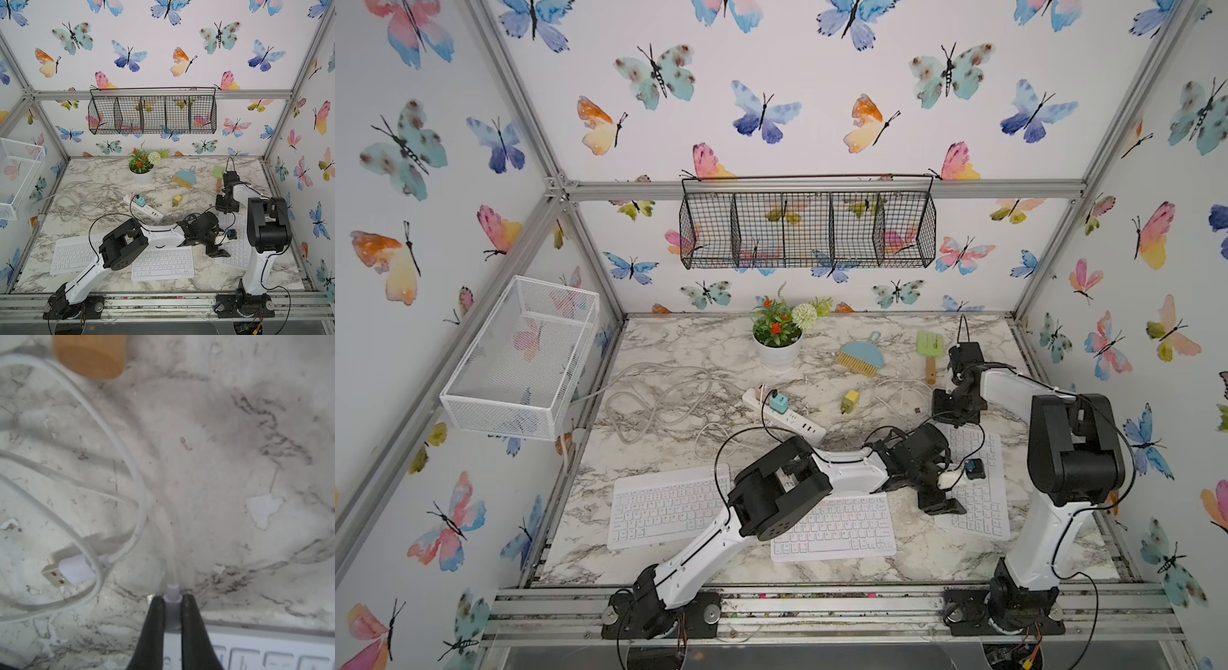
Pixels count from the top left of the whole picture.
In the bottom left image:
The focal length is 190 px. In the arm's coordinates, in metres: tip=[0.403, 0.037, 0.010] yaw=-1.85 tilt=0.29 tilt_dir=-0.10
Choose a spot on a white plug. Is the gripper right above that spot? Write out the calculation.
White plug: pixel (172, 592)
Going straight down, the gripper lands at: (169, 608)
Offset right in the picture ≈ 0.002 m
Offset up in the picture ≈ 0.009 m
Picture right, in the arm's axes = (cos(yaw), sin(yaw)) = (cos(-1.85), sin(-1.85)) = (-0.276, -0.961)
Picture up, in the arm's axes = (-sin(yaw), cos(yaw)) = (0.961, -0.276)
Move = offset right * picture right + offset up * picture up = 0.002 * (-0.276, -0.961) + 0.009 * (0.961, -0.276) = (0.008, -0.004) m
Target = tip + move = (0.403, 0.037) + (0.008, -0.004) = (0.411, 0.033) m
Distance to move = sqrt(0.008^2 + (-0.004)^2) = 0.009 m
Lined up (within 0.02 m)? 0.009 < 0.02, so yes
